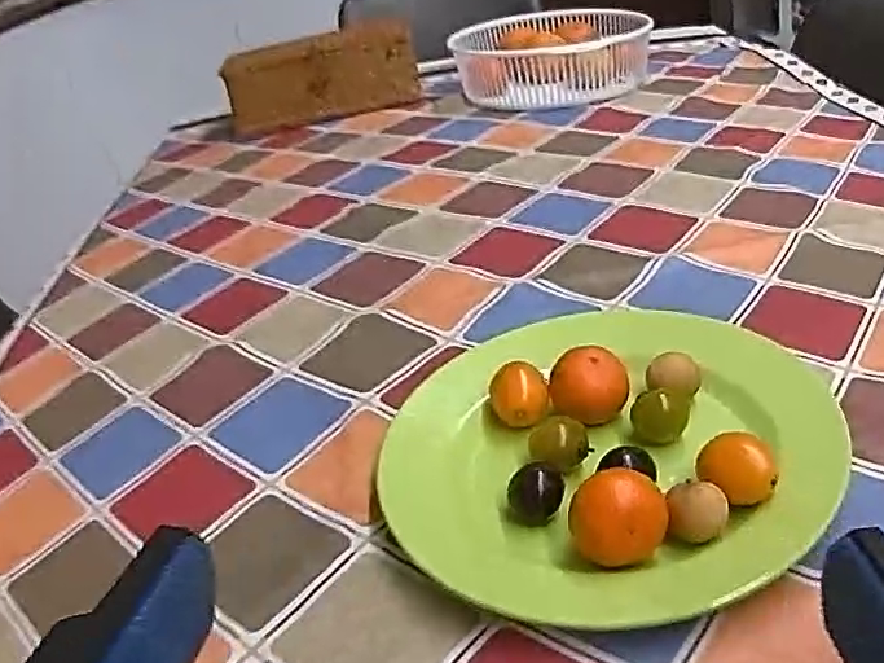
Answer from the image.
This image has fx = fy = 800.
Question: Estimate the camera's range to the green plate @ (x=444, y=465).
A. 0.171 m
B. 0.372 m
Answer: B

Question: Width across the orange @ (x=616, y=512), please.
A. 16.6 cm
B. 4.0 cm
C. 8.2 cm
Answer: B

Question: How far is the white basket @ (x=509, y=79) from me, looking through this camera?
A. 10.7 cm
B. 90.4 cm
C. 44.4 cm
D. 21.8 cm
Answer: B

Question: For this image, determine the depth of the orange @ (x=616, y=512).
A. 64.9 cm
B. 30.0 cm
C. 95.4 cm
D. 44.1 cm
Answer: B

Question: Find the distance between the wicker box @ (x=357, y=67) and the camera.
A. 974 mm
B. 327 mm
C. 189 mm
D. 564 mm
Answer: A

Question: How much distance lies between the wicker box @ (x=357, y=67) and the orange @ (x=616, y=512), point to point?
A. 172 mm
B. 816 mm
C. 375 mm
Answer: B

